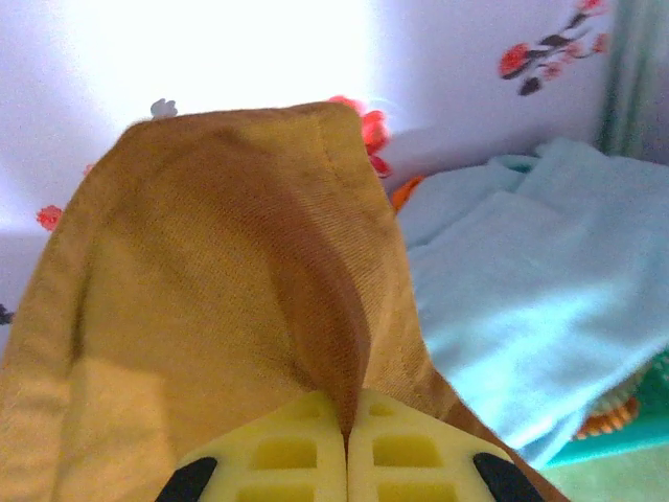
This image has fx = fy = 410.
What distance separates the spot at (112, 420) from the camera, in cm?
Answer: 12.6 cm
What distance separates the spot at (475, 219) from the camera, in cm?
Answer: 34.6 cm
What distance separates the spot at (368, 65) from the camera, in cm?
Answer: 36.4 cm
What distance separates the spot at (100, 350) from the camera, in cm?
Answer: 11.8 cm
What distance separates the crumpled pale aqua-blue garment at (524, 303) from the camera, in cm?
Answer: 27.7 cm
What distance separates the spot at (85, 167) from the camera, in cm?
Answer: 37.4 cm
